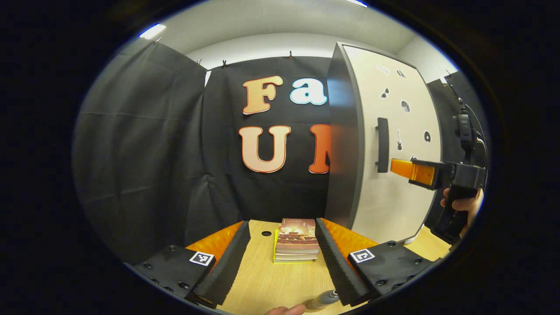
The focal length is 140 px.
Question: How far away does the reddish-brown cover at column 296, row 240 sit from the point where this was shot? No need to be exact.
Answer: 18 in

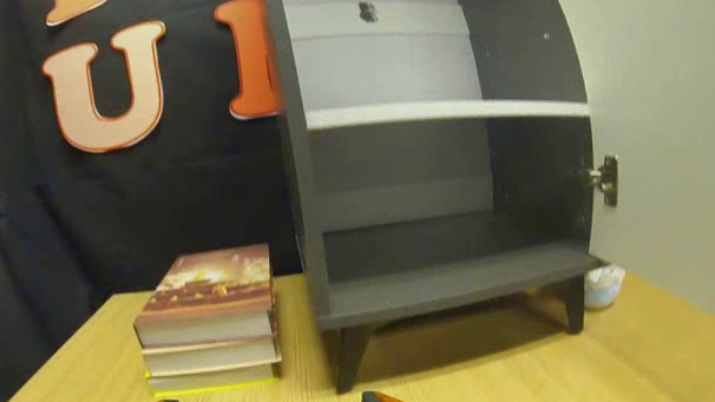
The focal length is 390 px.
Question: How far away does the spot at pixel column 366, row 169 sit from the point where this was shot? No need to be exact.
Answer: 24 in

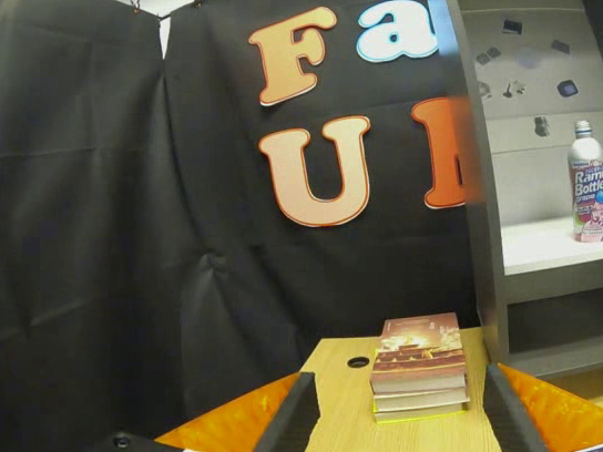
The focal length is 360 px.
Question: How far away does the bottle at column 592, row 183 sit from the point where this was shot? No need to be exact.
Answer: 14 in

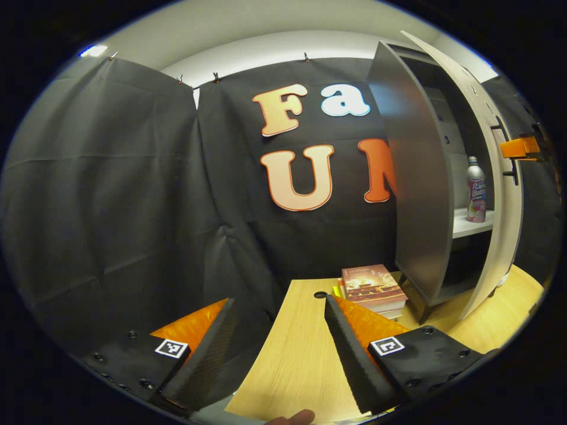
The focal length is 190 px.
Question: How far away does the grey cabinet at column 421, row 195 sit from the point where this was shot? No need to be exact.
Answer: 17 in

